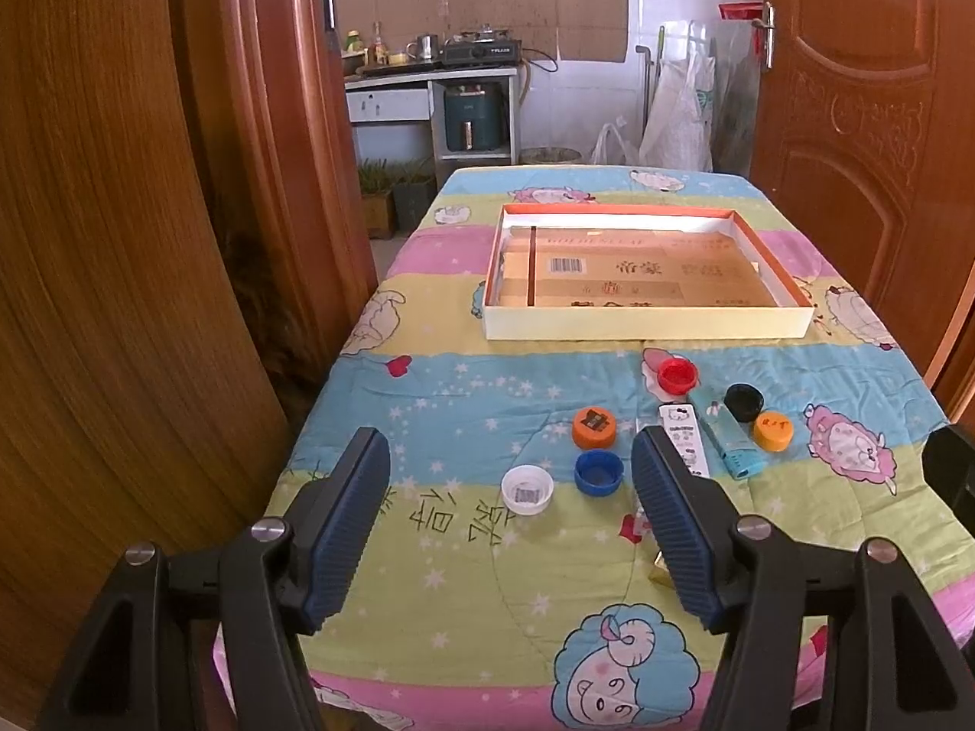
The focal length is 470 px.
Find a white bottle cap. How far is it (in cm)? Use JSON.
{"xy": [527, 487], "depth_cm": 27.0}
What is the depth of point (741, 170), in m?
1.602
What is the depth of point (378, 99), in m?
1.702
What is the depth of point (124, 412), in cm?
16.9
